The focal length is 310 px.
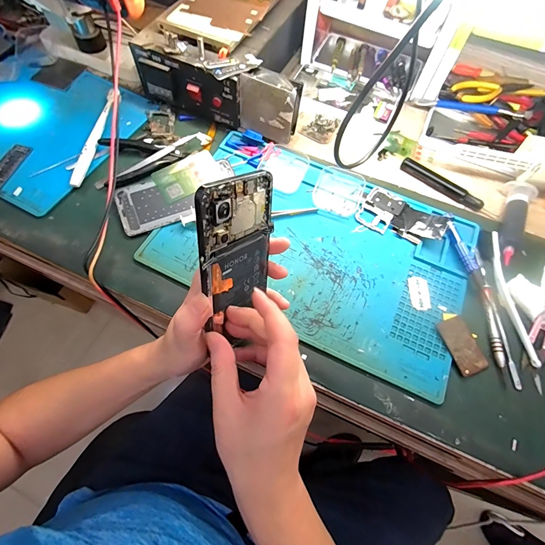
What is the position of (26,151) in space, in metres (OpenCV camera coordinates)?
(-0.349, -0.171, 0.438)

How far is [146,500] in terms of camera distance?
1.218 feet

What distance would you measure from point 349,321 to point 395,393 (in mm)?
86

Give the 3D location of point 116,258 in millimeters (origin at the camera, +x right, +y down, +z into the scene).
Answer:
(-190, -17, 375)

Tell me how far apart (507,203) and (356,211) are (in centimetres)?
21.7

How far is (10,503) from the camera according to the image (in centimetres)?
53.7

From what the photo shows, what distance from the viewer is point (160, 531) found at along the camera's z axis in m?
0.332

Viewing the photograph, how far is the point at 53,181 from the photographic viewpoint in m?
0.418

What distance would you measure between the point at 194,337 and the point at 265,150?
1.023ft

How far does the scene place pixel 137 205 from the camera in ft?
1.318

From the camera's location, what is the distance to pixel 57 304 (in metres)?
1.111

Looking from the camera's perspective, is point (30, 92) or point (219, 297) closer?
point (219, 297)

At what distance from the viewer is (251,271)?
0.273 m

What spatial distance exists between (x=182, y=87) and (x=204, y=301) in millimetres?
368

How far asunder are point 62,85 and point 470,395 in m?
0.732

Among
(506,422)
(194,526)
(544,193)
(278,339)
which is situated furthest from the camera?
(544,193)

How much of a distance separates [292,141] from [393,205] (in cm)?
18.5

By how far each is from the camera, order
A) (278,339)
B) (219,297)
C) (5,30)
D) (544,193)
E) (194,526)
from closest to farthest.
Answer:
(278,339)
(219,297)
(194,526)
(544,193)
(5,30)

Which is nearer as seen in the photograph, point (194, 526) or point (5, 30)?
point (194, 526)

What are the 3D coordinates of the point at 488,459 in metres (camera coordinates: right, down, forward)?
(0.209, 0.180, 0.299)

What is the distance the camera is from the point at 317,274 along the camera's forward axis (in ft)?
1.241

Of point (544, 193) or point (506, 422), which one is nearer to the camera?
point (506, 422)

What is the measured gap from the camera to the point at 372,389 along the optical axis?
0.324 m
